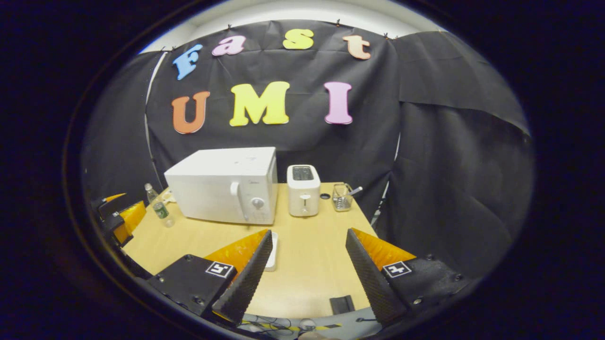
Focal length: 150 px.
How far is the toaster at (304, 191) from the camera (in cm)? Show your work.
Real size ≈ 11.3 cm
Endpoints: (288, 191), (319, 191)
Apparent size = 319 − 288 = 31 px
Depth = focal length × real size / apparent size = 150 × 11.3 / 31 = 54.7 cm
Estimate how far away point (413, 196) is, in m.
0.79
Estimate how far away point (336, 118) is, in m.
0.83
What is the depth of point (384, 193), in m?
1.12
